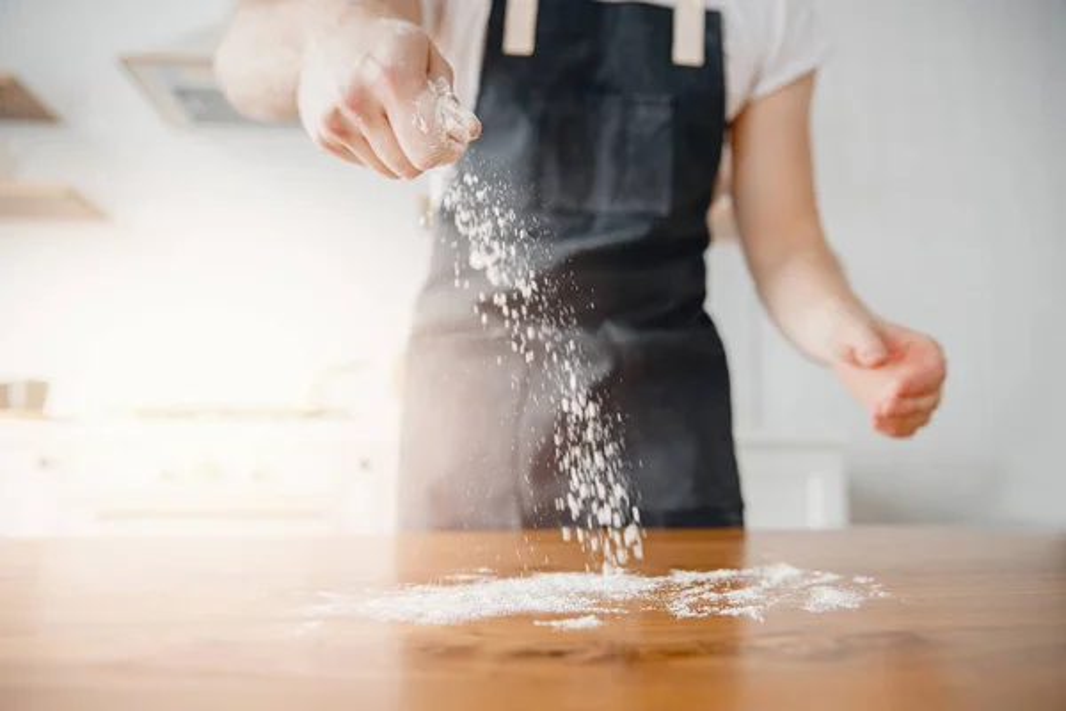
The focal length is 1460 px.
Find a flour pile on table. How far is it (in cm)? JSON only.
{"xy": [603, 596], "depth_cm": 106.1}
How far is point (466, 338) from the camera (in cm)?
156.6
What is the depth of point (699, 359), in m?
1.571
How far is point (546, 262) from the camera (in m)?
1.584
